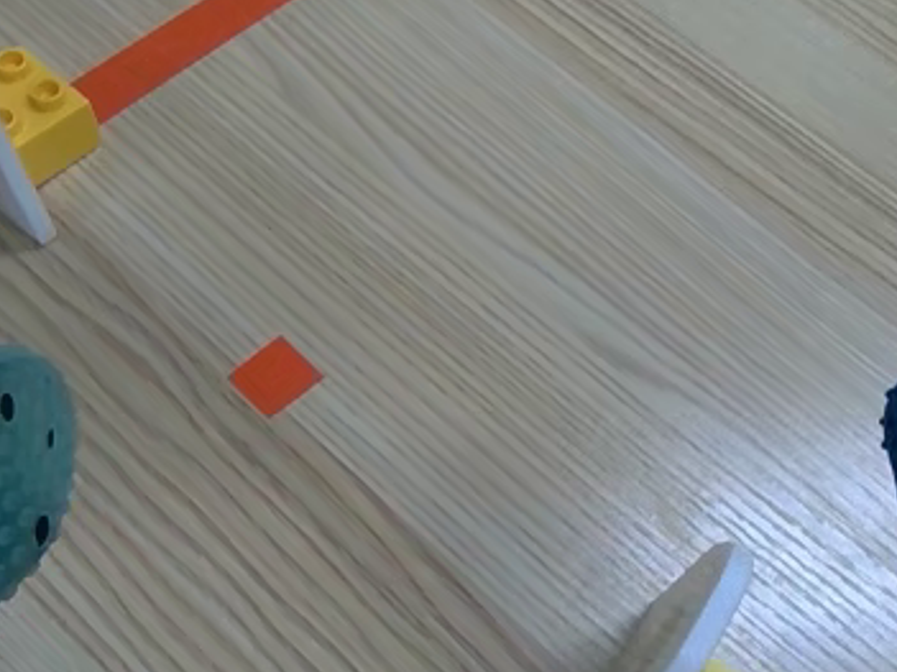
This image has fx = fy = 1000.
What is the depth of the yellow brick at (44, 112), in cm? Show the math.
True span ≈ 3.7 cm
Opposite edges: (10, 48), (70, 161)
Span in the image = √((70 - 10)² + (161 - 48)²) = 128 px
Distance from the camera = focal length × true span / span in the image = 1000 × 3.7 / 128 = 28.9 cm
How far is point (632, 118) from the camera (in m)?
0.35
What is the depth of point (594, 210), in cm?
32.9
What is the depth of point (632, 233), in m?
0.33
